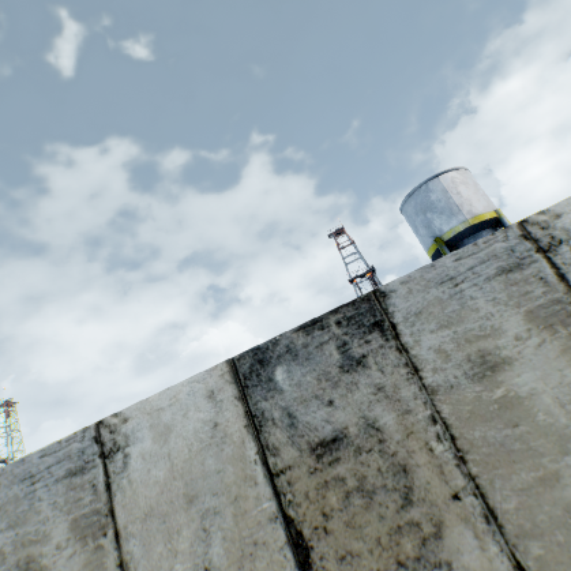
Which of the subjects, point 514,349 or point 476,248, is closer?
point 514,349

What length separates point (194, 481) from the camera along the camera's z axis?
3.38m

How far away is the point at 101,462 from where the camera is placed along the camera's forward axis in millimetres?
3605

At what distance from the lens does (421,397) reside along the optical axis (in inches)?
123

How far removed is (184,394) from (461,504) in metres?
2.07

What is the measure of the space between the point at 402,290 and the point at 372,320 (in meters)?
0.32

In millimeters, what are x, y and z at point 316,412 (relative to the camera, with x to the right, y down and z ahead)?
(223, 896, 3283)

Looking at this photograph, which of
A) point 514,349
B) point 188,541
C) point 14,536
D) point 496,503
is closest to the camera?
point 496,503

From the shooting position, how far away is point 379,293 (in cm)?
339

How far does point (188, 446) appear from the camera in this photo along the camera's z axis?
11.3ft

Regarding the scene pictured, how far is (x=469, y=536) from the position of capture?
2862 millimetres

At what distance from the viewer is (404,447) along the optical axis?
10.1 feet

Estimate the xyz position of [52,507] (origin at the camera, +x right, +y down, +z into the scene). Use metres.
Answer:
(-1.82, 1.71, 3.61)

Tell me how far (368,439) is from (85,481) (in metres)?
2.24

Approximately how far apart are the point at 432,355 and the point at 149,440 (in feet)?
7.40

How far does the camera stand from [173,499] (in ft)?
11.1

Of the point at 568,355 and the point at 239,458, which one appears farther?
the point at 239,458

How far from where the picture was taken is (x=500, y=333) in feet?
10.2

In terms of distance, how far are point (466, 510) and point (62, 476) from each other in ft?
9.87

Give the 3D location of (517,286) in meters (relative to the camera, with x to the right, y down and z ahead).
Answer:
(1.65, 0.00, 3.15)

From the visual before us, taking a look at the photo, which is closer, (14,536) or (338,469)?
(338,469)

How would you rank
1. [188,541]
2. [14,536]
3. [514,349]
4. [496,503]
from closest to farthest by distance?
[496,503], [514,349], [188,541], [14,536]

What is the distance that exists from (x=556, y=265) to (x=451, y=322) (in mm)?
840
